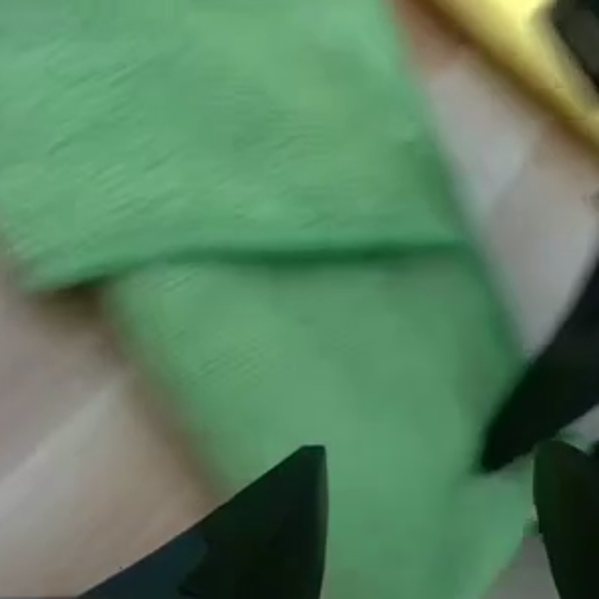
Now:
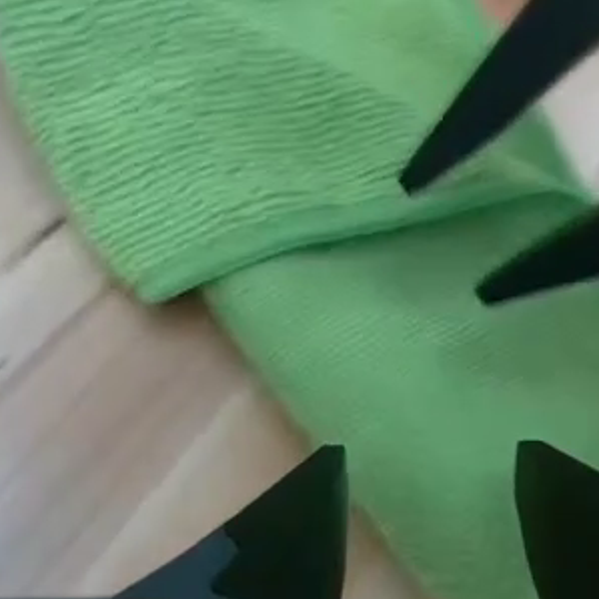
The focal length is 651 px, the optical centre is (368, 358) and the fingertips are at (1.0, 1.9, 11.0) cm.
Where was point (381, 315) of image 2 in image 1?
[279, 336]
